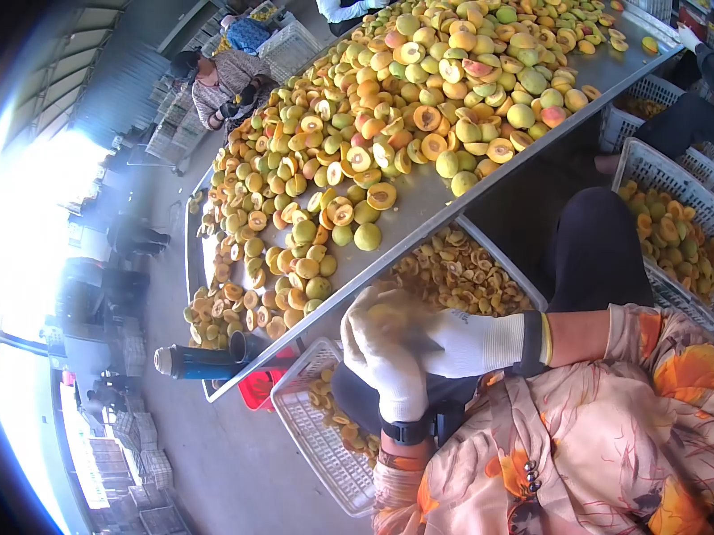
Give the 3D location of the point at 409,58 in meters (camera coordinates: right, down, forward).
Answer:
(0.106, -0.511, 0.517)

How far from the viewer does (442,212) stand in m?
0.481

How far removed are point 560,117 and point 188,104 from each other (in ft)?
11.414

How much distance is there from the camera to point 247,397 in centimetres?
98.3

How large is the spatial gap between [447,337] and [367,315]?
0.295 ft

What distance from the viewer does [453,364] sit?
27.1 centimetres

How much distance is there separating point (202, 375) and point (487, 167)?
2.959 feet

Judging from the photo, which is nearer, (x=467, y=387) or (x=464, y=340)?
(x=464, y=340)

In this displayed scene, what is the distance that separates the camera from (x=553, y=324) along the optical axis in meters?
0.229

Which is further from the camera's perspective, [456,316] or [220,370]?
[220,370]

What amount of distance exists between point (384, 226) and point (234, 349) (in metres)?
0.569

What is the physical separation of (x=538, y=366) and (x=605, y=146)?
3.043 ft

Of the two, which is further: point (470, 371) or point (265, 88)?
point (265, 88)

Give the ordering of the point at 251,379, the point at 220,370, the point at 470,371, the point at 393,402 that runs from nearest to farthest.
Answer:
the point at 470,371 → the point at 393,402 → the point at 220,370 → the point at 251,379

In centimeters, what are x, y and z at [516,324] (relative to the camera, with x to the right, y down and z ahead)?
(17.5, 6.4, 26.2)

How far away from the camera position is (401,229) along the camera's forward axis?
23.24 inches

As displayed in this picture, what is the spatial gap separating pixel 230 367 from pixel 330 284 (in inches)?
16.73

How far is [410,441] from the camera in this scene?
0.280 m

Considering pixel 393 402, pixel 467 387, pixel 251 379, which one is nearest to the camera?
pixel 393 402

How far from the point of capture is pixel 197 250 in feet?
3.760

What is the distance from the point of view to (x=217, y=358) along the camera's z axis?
2.295 ft

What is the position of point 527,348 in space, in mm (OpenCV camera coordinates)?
(173, 84, 234)

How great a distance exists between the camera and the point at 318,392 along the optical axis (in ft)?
3.010
